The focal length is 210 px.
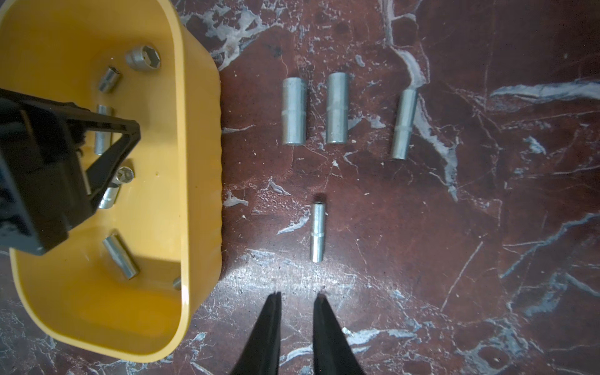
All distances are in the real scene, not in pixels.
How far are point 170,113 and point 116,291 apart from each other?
170 millimetres

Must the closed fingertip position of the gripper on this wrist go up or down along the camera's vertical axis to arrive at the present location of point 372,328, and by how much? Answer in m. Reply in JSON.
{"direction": "down", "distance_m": 0.066}

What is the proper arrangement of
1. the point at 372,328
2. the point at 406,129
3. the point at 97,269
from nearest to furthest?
the point at 406,129 < the point at 372,328 < the point at 97,269

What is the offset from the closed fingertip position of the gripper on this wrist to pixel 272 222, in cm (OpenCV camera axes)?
(-2.2, -1.8, 9.8)

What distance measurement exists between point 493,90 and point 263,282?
0.234m

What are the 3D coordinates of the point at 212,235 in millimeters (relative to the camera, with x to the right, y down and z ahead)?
(-70, 40, 179)

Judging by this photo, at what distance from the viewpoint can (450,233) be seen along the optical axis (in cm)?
16.4

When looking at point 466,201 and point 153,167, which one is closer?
point 466,201

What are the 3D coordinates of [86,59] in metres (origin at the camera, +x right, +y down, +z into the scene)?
(-0.194, -0.108, 0.194)

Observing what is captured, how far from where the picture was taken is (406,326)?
178mm

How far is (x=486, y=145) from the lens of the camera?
15.4 centimetres

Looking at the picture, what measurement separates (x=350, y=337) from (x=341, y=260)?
6.7cm

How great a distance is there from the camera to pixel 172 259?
21.5 centimetres

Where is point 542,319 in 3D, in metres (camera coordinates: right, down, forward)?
(0.185, 0.094, 0.157)

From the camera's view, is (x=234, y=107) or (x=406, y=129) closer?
(x=406, y=129)

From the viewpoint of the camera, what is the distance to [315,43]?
171mm

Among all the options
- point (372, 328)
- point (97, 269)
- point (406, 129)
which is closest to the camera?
point (406, 129)

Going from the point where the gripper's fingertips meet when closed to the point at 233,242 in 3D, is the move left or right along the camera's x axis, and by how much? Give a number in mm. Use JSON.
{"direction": "left", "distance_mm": 60}

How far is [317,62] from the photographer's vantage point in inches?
6.79

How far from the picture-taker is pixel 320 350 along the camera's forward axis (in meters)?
0.071

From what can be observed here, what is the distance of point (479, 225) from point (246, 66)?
0.223 meters

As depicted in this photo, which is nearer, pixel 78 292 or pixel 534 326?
pixel 534 326

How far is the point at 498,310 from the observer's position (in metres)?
0.162

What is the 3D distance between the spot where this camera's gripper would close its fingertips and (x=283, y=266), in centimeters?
10.3

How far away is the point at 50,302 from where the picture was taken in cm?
17.3

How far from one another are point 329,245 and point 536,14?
20.9 centimetres

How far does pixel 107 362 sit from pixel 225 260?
0.209 meters
